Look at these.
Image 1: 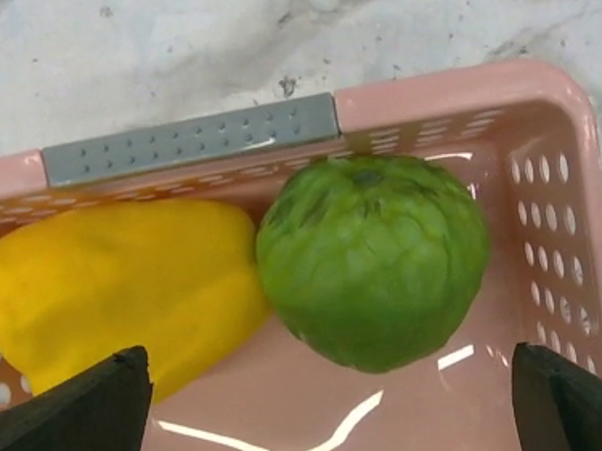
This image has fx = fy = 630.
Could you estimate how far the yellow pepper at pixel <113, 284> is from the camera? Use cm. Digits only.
19.5
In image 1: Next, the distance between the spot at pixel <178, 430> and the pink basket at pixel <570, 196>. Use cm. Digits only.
18.2
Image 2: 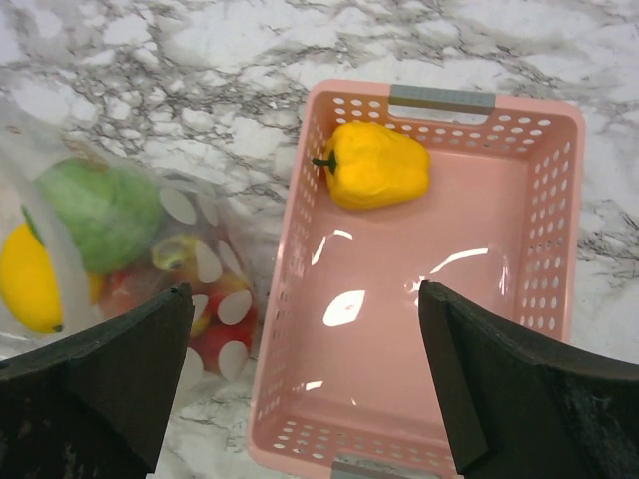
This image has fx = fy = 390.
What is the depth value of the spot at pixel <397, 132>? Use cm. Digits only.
35.5
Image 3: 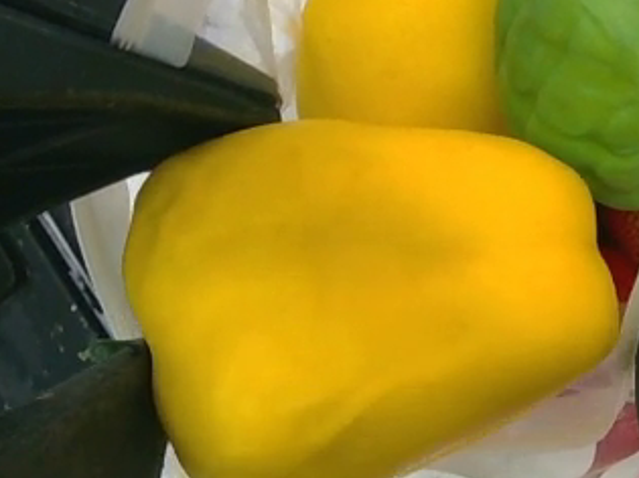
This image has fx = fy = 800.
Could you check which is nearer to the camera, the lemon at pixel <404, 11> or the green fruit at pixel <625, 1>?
green fruit
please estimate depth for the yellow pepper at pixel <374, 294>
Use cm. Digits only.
13.0
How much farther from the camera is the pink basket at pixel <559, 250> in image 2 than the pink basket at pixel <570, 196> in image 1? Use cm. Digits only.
11.2
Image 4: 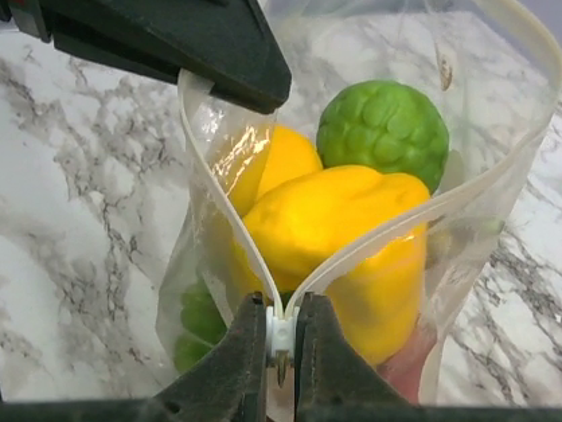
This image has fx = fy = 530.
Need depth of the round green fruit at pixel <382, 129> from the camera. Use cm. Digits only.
25.0
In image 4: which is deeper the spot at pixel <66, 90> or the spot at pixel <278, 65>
spot at pixel <66, 90>
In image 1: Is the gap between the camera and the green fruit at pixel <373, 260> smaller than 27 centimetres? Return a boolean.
True
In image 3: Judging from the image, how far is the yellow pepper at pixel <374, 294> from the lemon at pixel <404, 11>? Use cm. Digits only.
8.1
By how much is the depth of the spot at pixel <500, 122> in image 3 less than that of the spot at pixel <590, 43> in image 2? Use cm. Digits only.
19.5
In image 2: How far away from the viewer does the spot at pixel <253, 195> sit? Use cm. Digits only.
39.3
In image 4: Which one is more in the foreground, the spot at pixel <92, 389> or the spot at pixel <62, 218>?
spot at pixel <92, 389>
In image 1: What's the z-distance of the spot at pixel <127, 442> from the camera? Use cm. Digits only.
13.3
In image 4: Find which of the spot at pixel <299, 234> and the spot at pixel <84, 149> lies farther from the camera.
spot at pixel <84, 149>
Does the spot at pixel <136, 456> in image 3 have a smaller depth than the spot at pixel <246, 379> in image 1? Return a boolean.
True
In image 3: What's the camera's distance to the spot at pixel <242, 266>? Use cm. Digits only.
13.4
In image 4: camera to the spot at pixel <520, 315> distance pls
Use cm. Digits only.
41.7
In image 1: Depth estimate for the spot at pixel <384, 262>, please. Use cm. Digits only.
17.7
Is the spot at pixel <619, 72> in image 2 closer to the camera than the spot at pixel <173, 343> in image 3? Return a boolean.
False
